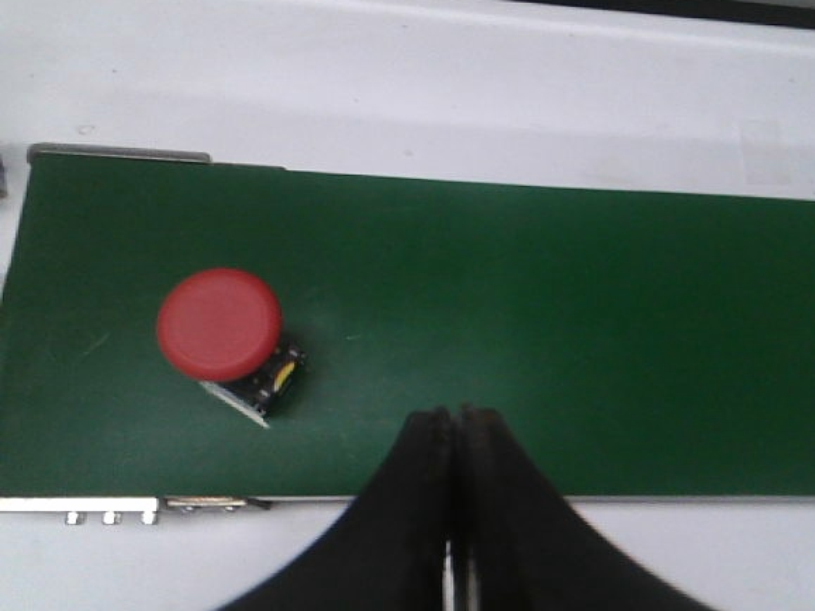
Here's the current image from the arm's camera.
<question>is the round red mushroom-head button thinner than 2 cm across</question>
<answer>no</answer>
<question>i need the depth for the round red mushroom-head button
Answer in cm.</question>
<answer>roughly 24.2 cm</answer>
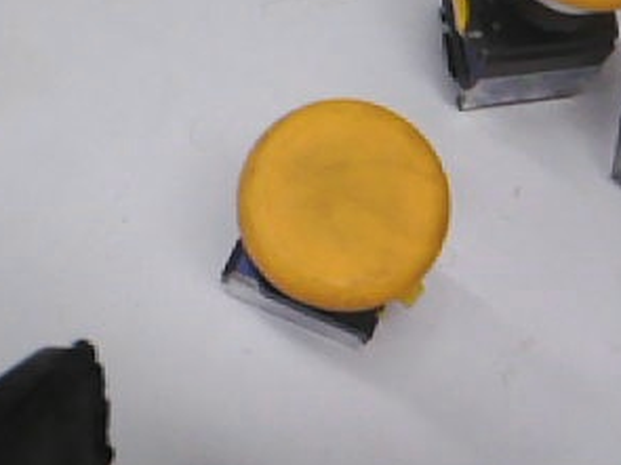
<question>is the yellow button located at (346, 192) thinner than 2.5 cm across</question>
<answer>no</answer>
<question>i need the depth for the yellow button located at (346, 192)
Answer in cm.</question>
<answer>roughly 18.3 cm</answer>
